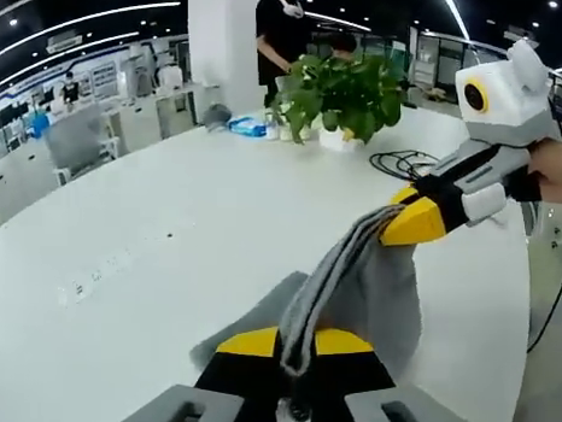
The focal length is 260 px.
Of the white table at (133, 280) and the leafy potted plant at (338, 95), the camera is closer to the white table.
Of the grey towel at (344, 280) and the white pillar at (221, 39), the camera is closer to the grey towel.
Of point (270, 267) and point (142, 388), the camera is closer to point (142, 388).
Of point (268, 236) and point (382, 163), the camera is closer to point (268, 236).
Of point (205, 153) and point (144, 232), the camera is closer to point (144, 232).
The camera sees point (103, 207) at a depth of 52.1 cm.
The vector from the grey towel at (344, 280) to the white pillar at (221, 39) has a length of 341.0 cm.
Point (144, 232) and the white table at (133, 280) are 12.3 cm apart.
